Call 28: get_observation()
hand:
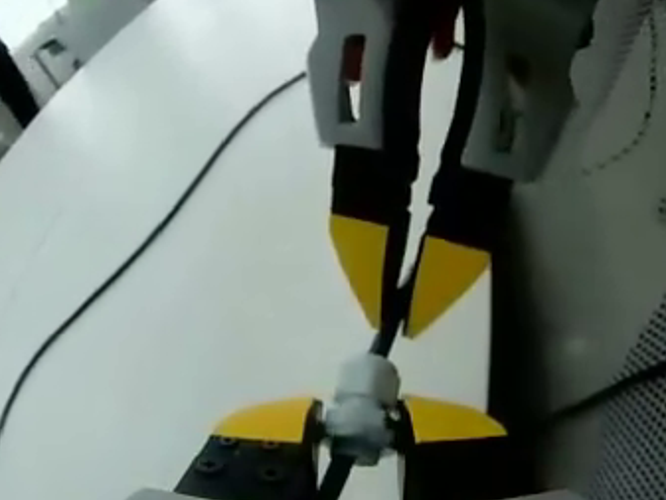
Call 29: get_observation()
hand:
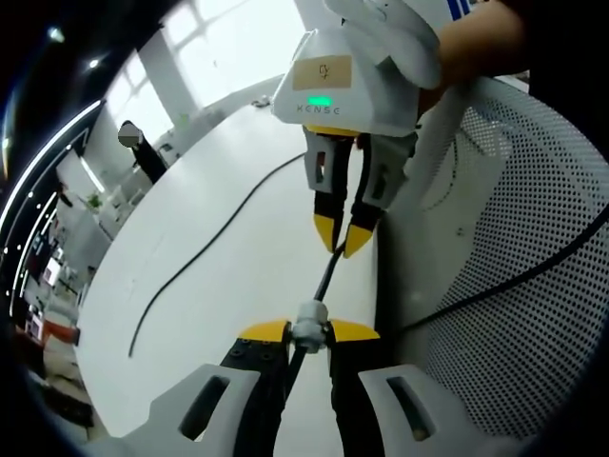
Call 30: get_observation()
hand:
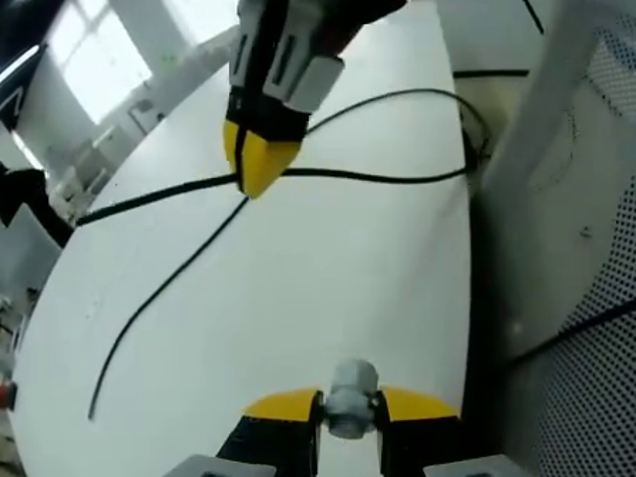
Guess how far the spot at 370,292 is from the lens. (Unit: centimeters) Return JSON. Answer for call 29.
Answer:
{"result_cm": 22.9}
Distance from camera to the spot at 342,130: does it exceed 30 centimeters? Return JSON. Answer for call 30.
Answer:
{"result": true}
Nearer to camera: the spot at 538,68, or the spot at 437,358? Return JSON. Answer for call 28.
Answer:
{"result": "spot at 538,68"}
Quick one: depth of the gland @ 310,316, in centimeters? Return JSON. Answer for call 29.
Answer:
{"result_cm": 10.9}
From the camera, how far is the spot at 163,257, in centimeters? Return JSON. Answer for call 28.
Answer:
{"result_cm": 37.0}
